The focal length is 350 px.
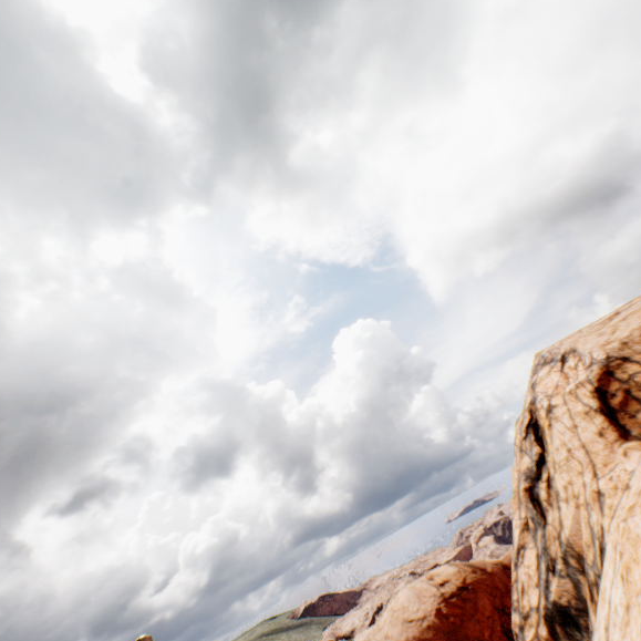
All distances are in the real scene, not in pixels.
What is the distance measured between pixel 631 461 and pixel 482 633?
13.6 metres

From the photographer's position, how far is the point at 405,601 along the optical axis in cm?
1902

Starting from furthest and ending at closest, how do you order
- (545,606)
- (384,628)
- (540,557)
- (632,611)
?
(384,628) > (540,557) > (545,606) > (632,611)

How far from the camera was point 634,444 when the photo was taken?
9450mm

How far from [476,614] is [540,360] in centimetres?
1300

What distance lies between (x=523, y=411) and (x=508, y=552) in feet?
39.6

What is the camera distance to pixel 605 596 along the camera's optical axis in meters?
9.17

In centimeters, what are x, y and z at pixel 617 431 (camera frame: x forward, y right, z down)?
(1005, 842, 317)

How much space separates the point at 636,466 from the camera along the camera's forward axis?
8830mm

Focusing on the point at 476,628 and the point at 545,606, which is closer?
the point at 545,606

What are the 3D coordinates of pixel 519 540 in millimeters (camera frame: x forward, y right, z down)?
(14200, 8008, 8882)

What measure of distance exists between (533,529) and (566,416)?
16.2ft

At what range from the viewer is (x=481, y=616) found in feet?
56.3

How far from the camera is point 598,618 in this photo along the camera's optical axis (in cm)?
945

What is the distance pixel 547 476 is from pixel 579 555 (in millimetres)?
2486

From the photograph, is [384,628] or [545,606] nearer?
[545,606]

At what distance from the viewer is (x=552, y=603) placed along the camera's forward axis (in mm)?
11511

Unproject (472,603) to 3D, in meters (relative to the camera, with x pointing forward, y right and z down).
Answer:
(17.51, 7.53, 14.09)

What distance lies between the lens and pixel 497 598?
17720mm

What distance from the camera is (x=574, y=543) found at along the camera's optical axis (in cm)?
1111

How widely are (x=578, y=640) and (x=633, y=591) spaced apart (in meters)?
5.28

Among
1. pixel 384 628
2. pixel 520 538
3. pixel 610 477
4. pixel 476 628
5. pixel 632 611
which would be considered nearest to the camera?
pixel 632 611
